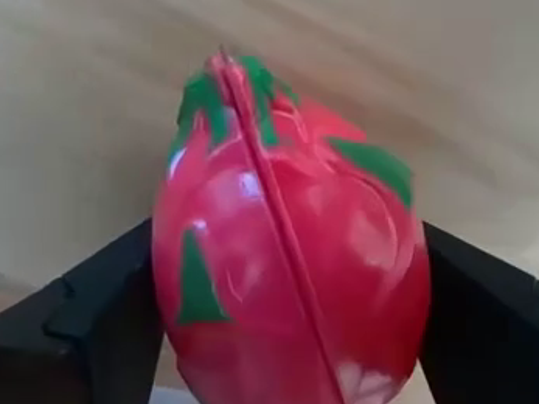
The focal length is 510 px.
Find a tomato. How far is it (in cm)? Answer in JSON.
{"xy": [292, 260], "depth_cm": 7.1}
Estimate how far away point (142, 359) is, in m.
0.08
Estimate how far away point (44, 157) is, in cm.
11.3
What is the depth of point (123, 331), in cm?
7.2
